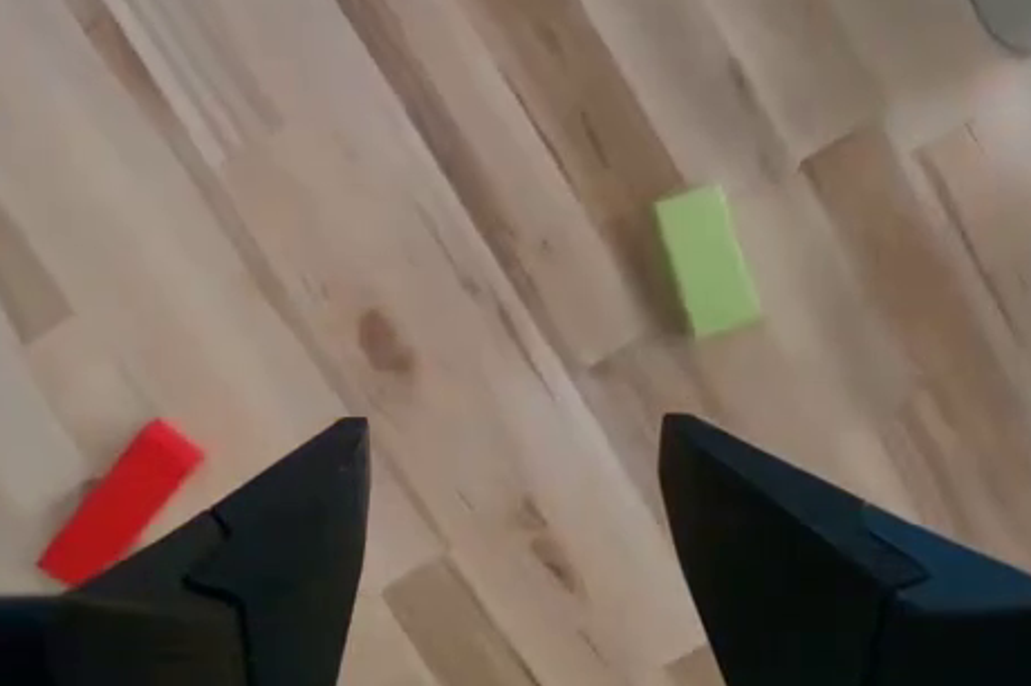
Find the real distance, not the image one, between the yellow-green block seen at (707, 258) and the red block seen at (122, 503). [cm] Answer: Around 28.5 centimetres.
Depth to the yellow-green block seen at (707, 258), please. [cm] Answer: Around 30.7 centimetres.
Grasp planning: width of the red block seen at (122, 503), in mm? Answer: Around 32 millimetres.
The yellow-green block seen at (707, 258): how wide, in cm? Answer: Around 3.1 centimetres.
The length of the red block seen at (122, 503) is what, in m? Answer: Around 0.094 metres.
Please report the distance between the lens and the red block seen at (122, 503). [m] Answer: Around 0.336 metres.
